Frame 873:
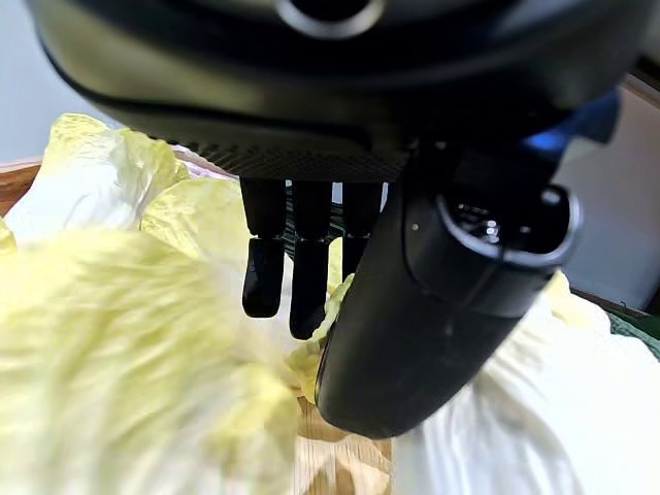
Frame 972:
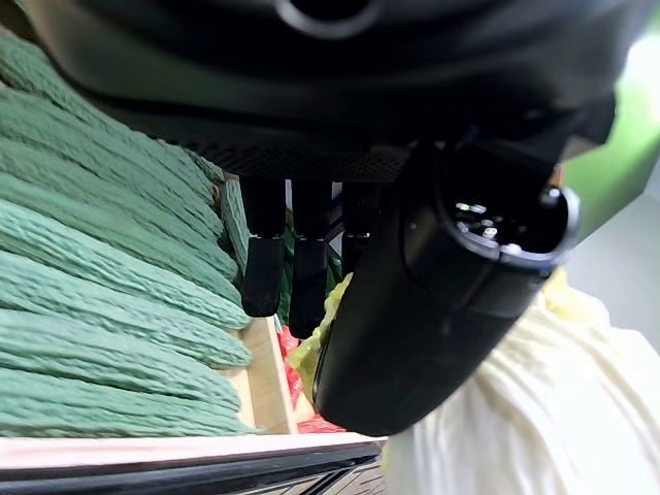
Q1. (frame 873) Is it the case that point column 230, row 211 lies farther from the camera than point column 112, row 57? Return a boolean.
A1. True

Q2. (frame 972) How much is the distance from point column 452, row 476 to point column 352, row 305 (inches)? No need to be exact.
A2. About 2 inches.

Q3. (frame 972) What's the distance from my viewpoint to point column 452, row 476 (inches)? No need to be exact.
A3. I'd say 3 inches.

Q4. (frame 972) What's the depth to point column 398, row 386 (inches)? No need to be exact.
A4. About 3 inches.

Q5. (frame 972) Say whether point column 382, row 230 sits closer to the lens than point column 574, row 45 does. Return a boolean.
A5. False

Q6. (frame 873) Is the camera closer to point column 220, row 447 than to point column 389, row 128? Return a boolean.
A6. False

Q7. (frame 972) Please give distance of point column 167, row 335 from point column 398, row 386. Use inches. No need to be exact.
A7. It comes to 12 inches.

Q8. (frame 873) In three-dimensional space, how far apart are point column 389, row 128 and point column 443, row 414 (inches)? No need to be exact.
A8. I'd say 3 inches.

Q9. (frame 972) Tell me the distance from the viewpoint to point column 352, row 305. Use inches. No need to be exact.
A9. Estimated at 3 inches.

